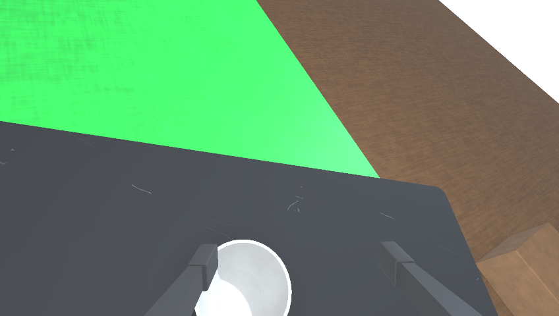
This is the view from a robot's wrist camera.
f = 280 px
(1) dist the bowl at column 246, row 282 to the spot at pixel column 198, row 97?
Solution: Around 0.25 m.
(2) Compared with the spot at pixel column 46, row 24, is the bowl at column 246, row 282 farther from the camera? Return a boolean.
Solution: False
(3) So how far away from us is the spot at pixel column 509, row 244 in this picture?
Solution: I'd estimate 1.53 m.
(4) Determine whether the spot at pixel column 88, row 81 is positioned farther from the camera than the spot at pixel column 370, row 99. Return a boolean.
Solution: False
